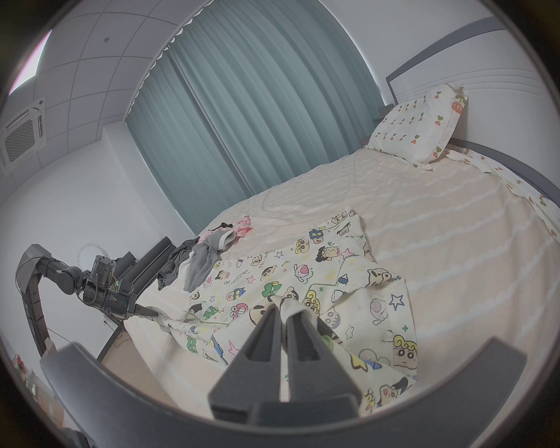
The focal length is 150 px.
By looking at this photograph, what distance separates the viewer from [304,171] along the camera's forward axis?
152.9 cm

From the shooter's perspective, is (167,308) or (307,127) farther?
(307,127)

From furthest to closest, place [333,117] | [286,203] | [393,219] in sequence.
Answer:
[333,117]
[286,203]
[393,219]

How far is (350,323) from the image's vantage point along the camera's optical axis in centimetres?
17.7

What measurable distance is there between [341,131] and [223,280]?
1.544m

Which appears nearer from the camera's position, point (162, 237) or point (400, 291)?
point (400, 291)

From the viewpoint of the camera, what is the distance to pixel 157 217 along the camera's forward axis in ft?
7.038

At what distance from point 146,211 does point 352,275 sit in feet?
9.636

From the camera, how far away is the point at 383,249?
0.861 feet

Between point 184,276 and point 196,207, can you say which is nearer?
point 184,276

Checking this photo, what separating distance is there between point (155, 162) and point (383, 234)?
3.002 m

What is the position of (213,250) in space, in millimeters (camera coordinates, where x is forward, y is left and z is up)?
(653, 306, -120)

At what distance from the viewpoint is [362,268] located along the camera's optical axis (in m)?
0.226

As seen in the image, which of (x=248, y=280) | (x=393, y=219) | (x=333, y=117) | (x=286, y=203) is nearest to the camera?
(x=393, y=219)

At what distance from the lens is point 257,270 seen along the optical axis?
0.408m

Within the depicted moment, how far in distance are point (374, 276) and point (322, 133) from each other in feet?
4.798

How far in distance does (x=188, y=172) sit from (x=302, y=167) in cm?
161.1

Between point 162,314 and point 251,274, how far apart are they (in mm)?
267

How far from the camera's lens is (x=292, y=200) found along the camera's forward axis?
78.3 centimetres

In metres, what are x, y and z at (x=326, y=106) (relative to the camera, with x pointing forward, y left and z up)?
(1.133, -0.431, 1.080)

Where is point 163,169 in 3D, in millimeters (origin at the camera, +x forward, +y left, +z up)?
(1970, 1871, 886)

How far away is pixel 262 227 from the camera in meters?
0.681

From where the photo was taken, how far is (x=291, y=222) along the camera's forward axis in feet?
1.852
